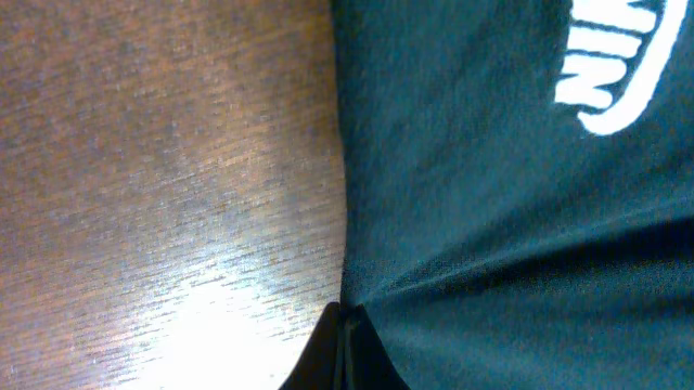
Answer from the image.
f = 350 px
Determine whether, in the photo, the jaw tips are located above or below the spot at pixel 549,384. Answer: above
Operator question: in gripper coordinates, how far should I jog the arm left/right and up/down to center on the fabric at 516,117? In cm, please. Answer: right: 4.3, up: 5.1
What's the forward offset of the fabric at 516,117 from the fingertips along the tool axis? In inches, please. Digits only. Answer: 0.7
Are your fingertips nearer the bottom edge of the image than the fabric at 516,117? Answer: yes
